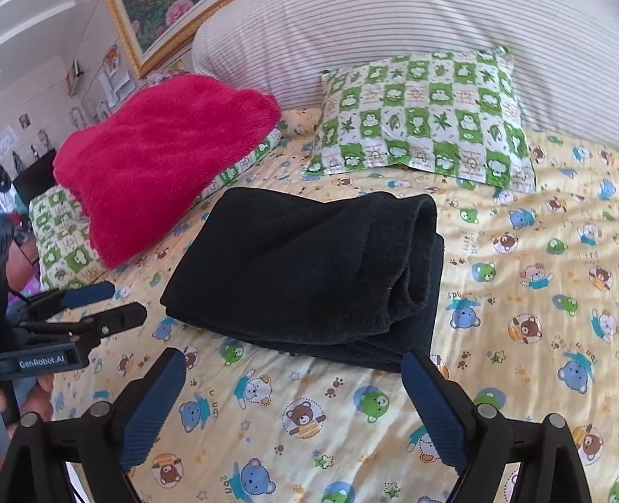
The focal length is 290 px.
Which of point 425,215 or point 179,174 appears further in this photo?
point 179,174

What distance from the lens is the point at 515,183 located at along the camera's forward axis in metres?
0.289

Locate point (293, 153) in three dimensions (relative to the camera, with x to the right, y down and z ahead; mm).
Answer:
(-31, -198, 554)

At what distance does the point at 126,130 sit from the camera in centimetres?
41.2

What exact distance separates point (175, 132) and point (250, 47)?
27.7 cm

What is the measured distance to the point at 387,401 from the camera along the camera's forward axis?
175mm

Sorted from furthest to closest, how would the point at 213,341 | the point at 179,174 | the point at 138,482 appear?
the point at 179,174 > the point at 213,341 > the point at 138,482

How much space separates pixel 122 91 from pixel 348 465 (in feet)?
6.743

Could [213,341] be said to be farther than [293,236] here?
Yes

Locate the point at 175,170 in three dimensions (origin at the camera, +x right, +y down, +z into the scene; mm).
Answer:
(-211, -133, 406)

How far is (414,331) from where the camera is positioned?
18.0cm

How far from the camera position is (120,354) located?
10.23 inches

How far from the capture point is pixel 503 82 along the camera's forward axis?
0.292 meters

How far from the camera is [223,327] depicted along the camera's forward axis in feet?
0.731

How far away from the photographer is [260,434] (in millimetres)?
174

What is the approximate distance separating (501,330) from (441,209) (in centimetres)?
16.2

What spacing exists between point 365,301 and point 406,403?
83 mm

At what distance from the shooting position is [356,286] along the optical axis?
7.13 inches

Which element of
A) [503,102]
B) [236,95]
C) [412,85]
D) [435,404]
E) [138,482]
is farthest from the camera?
[236,95]

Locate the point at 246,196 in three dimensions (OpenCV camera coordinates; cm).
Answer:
(-6.3, -5.6, 28.0)

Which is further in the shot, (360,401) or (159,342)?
(159,342)

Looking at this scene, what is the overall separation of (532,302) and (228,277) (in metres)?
0.266

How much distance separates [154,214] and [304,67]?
41.1cm
